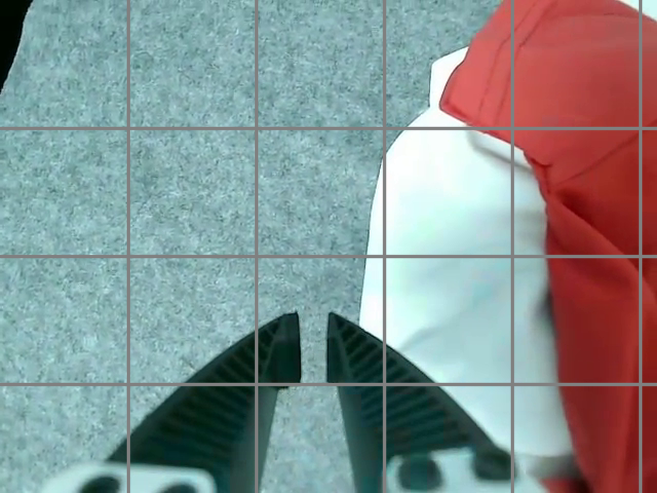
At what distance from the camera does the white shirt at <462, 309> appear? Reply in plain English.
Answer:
The white shirt at <462, 309> sits about 158 mm away.
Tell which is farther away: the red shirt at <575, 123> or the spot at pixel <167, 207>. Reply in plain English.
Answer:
My answer is the spot at pixel <167, 207>.
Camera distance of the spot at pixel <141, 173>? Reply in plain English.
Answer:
I'd say 238 mm.
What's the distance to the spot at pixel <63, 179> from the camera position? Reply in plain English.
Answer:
246 mm from the camera.
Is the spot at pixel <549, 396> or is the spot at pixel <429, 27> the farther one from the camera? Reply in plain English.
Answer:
The spot at pixel <429, 27> is further away.
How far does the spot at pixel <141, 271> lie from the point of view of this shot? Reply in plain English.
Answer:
Estimated at 240 mm.
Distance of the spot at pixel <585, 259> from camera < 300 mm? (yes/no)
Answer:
Yes
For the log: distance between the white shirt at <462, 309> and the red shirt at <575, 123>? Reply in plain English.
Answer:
Estimated: 68 mm.
